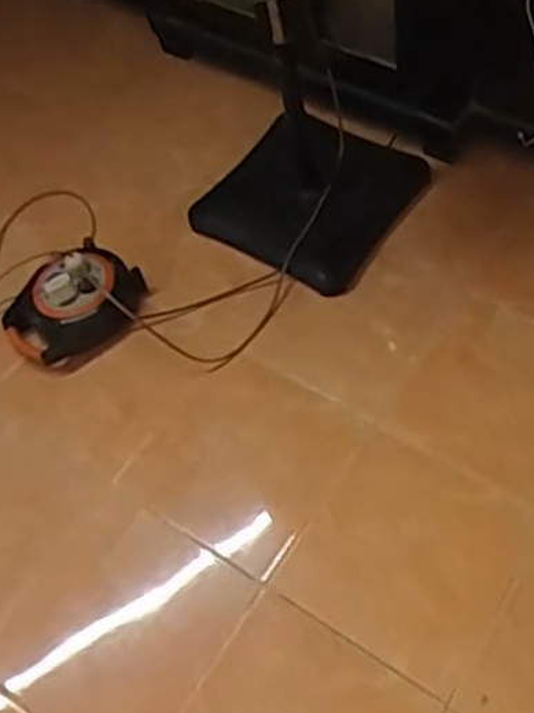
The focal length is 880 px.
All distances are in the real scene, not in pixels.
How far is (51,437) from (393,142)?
0.81 metres

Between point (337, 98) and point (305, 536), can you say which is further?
point (337, 98)

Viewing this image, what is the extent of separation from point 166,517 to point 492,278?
0.67 metres

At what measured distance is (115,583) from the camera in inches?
54.27

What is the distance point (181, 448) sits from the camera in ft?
4.76

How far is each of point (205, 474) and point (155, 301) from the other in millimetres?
335

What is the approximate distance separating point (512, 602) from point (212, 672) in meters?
0.42

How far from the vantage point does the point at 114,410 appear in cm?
148.7

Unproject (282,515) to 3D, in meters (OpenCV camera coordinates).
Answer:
(0.025, 0.234, 1.362)

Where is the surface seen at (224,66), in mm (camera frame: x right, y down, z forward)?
(-88, -589, 1755)

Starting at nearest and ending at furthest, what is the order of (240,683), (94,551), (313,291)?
(240,683) → (94,551) → (313,291)

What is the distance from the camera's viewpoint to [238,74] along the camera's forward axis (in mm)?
1770

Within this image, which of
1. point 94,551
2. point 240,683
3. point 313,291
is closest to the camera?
point 240,683

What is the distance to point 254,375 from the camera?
4.964ft

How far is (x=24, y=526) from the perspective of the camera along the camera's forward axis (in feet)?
4.64

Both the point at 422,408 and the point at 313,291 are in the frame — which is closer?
the point at 422,408

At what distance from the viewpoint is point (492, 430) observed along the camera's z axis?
4.464 feet

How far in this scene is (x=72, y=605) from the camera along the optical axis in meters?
1.37

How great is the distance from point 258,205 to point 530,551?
78.4cm

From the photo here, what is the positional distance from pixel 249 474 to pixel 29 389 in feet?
1.34

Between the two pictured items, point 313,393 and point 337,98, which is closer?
point 313,393

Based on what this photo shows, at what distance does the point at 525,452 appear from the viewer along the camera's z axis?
1340 millimetres

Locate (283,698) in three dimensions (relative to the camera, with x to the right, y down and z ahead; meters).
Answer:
(0.026, 0.447, 1.237)
